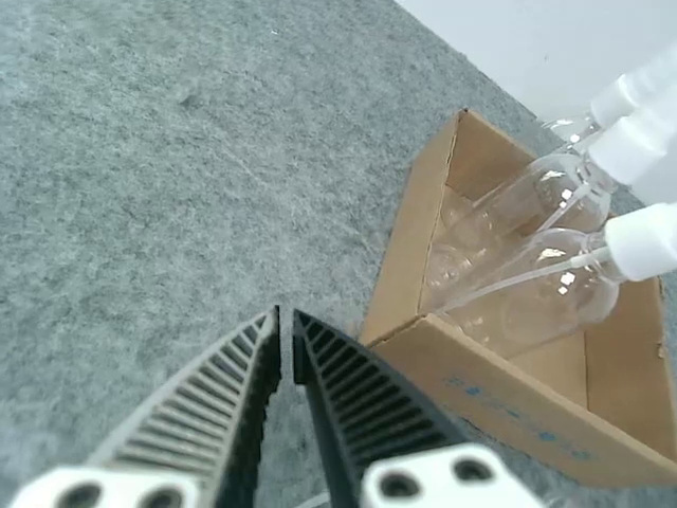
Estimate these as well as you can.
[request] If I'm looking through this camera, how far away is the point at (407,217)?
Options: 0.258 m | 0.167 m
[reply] 0.258 m
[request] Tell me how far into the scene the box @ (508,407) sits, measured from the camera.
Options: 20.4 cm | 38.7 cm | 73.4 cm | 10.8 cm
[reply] 20.4 cm
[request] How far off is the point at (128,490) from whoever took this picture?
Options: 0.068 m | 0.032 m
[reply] 0.068 m
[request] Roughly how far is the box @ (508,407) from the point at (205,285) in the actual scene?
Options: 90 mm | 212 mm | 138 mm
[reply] 138 mm
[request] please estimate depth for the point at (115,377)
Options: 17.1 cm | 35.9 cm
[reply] 17.1 cm
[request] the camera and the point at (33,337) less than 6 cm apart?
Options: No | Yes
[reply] No
